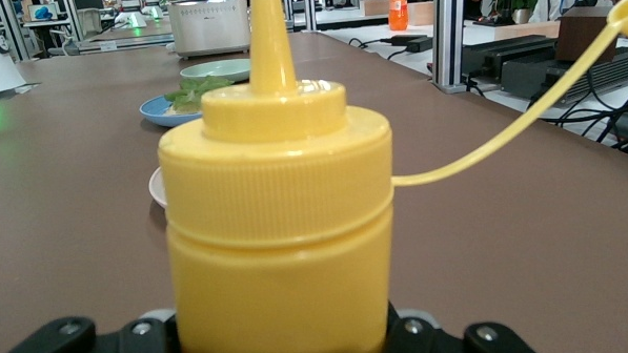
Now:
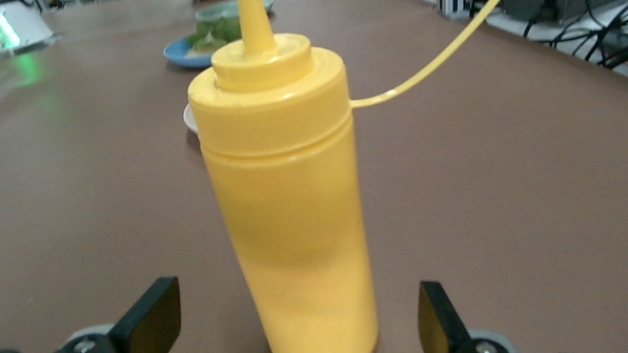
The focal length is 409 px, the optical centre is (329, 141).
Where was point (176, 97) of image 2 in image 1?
[145, 159]
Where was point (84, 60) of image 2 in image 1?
[53, 112]
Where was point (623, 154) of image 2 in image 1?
out of view
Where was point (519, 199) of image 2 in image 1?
[562, 315]
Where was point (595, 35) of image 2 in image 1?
[606, 117]
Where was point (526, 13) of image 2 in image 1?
[526, 90]
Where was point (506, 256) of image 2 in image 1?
out of view
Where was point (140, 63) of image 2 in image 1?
[113, 119]
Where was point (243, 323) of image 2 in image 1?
out of view
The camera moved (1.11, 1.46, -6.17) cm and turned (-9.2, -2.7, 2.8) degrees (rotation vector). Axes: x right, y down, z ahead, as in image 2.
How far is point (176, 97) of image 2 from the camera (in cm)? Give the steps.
Match in image 1: (145, 159)
Lens distortion: small
With the camera's turn undone = (145, 159) rotated by (9.2, 2.7, -2.8) degrees = (167, 102)
Disparity in x = 167 - 176 = -9 px, too small to triangulate
Depth by eye ~ 60.7 cm
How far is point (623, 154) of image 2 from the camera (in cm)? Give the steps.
Match in image 1: out of view, so can't triangulate
Depth by eye ~ 34.4 cm
